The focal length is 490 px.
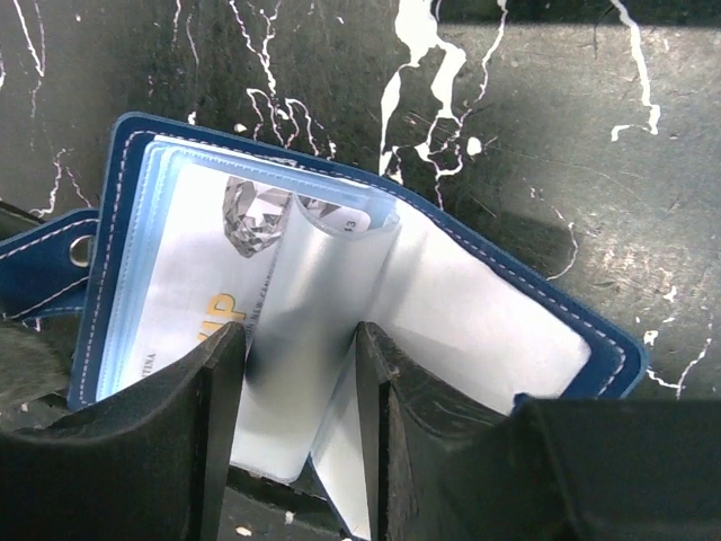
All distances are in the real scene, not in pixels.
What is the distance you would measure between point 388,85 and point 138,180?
0.240ft

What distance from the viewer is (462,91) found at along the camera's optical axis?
13.5 cm

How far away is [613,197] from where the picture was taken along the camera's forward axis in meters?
0.134

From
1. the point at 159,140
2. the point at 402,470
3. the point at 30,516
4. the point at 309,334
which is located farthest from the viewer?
the point at 309,334

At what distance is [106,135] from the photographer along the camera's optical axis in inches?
6.59

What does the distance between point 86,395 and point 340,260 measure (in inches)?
3.50

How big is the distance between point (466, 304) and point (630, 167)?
0.055 m

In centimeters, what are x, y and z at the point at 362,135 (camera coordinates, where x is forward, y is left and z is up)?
(14.5, 0.0, 4.0)

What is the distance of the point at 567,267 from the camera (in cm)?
14.3

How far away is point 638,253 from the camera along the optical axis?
0.137 meters

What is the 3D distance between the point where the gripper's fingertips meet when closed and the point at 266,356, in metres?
0.012

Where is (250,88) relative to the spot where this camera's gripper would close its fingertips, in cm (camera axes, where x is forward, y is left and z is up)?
(0.1, 1.5, 7.5)

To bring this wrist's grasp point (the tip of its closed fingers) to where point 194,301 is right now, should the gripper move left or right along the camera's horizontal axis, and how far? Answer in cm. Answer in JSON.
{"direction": "left", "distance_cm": 2.9}

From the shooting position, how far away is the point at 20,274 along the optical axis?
124 millimetres

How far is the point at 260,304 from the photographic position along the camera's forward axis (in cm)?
13.9

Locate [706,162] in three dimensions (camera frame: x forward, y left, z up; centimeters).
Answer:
(12.6, -8.5, 2.7)

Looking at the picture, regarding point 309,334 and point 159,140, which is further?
point 309,334

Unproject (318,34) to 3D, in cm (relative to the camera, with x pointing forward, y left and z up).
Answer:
(13.9, 1.2, 6.7)

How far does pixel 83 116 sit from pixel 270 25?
0.079 m

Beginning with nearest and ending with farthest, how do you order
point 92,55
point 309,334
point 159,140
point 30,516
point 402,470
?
point 30,516 → point 402,470 → point 159,140 → point 309,334 → point 92,55

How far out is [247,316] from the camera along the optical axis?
0.462 ft

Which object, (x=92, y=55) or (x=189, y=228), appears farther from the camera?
(x=92, y=55)

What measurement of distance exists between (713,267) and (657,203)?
0.023m

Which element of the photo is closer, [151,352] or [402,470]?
[402,470]

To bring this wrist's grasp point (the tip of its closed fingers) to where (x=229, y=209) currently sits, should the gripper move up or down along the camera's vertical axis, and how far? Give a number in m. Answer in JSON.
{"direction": "up", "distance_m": 0.035}

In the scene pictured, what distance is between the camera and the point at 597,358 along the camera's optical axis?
119 millimetres

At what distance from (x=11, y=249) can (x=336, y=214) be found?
86 mm
